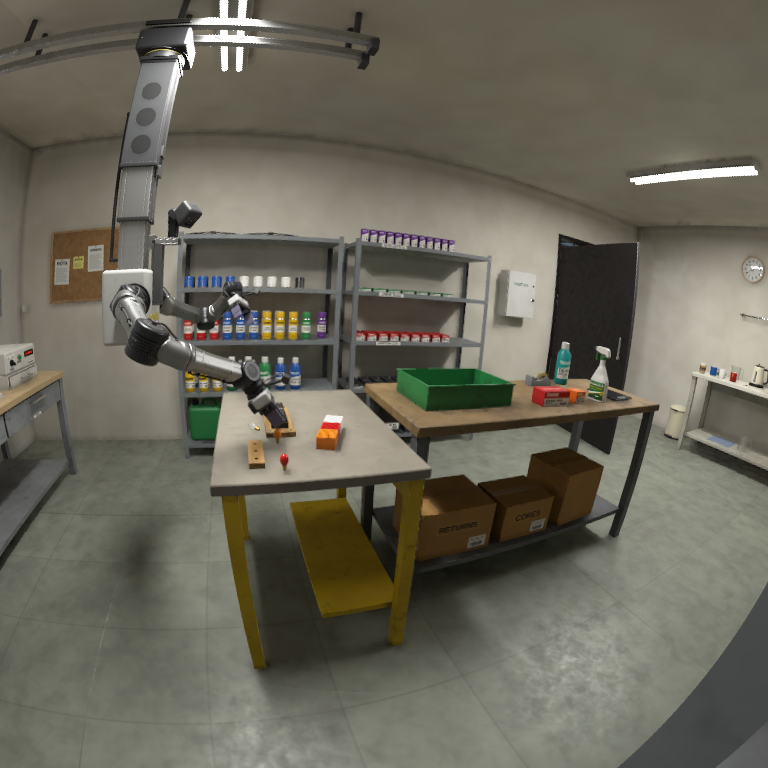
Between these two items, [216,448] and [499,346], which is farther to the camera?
[499,346]

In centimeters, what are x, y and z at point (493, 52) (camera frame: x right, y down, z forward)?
(54.7, -165.7, 141.7)

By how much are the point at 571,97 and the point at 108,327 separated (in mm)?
2620

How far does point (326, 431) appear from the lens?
123.2cm

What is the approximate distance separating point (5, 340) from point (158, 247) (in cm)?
231.7

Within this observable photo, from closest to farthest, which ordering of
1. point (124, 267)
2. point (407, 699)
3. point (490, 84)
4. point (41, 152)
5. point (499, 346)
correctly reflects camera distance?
point (407, 699) → point (124, 267) → point (490, 84) → point (41, 152) → point (499, 346)

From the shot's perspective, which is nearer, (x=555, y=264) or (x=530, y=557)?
(x=530, y=557)

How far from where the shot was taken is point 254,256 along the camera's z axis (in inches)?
115.45

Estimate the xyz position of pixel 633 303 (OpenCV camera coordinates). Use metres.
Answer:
(2.200, -0.710, 2.932)

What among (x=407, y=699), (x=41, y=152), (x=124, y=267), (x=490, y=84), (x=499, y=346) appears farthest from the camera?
(x=499, y=346)

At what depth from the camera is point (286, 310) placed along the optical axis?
3.13 metres

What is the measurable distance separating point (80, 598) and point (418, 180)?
3.83m

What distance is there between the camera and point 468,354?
382.6cm

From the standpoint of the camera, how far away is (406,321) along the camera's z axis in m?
3.52

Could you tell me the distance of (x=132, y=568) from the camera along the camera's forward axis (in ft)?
4.86

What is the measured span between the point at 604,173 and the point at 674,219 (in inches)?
65.14

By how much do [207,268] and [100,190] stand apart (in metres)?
1.21

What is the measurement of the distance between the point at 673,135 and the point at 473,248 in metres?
2.15

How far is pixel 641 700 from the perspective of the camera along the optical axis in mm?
891

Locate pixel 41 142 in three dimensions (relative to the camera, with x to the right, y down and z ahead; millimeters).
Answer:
(-2831, -1996, 1909)

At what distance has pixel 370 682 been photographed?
111.0 cm

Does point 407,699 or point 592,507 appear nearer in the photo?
point 407,699

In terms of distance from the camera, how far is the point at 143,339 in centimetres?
82.5
